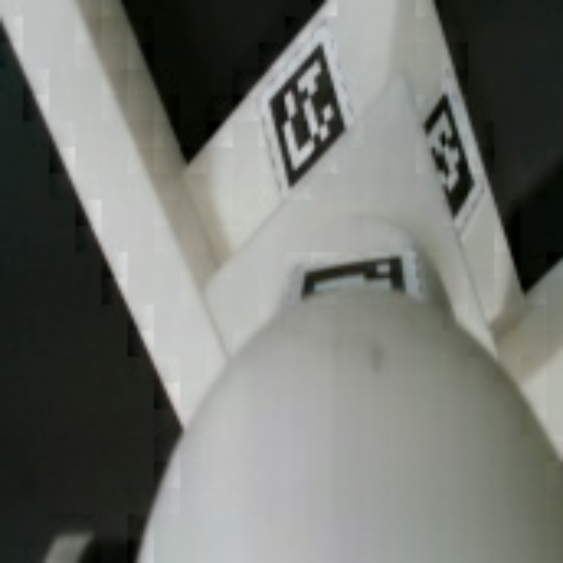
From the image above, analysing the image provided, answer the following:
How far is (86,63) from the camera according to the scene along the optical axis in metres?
0.151

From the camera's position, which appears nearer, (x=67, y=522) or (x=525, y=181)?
(x=525, y=181)

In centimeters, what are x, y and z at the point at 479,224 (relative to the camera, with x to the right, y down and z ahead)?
(6.6, -1.1, 16.8)

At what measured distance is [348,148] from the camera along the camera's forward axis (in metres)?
0.118

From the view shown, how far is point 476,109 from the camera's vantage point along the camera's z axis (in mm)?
174

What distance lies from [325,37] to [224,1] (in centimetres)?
3.6

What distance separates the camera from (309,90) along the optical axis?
165 millimetres

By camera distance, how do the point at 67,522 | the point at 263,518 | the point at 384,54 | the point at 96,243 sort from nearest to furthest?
the point at 263,518 → the point at 384,54 → the point at 96,243 → the point at 67,522

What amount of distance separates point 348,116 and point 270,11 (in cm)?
3.6

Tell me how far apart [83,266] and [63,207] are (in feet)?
0.045

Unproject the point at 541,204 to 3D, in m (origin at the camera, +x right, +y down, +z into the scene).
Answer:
(0.092, -0.015, 0.177)

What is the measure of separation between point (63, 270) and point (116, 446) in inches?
1.75

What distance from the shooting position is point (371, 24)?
158mm

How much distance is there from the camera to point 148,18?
178 mm

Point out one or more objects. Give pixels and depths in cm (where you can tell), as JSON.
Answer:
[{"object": "bulb", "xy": [355, 479]}, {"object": "tagged base block", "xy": [355, 142], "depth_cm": 11.7}]

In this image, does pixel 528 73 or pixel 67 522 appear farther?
pixel 67 522

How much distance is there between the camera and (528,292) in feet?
0.601

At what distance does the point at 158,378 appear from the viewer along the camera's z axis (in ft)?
0.674
